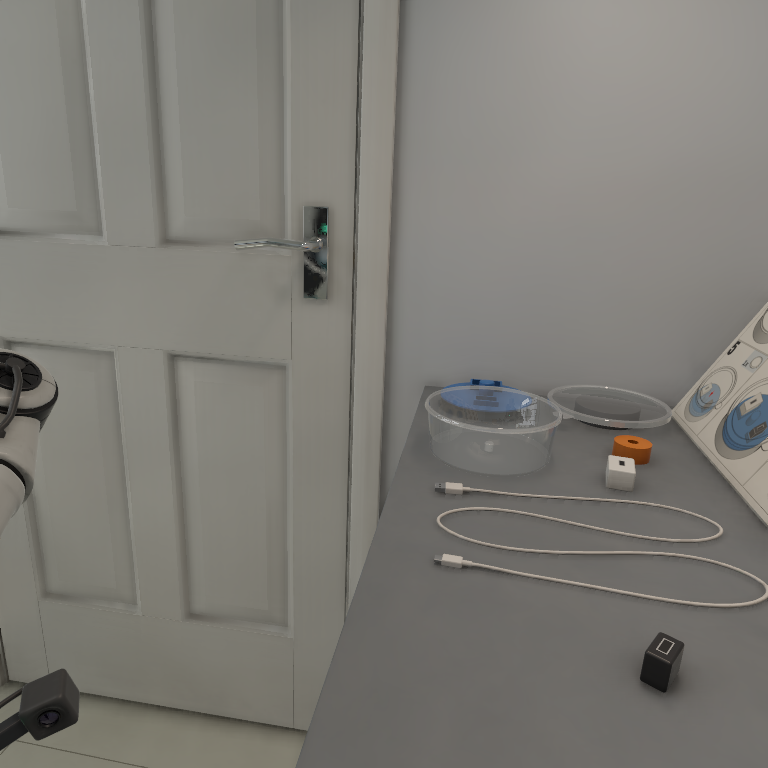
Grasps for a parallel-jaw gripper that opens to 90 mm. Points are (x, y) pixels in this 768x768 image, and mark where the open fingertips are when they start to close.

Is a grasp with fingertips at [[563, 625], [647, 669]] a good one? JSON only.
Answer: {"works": false, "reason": "finger_hits_object"}

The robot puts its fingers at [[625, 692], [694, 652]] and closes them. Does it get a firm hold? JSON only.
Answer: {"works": true}

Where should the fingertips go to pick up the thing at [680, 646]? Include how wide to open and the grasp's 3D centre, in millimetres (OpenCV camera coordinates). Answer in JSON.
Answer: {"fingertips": [[630, 654], [693, 686]], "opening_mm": 40, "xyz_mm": [182, 188, 399]}

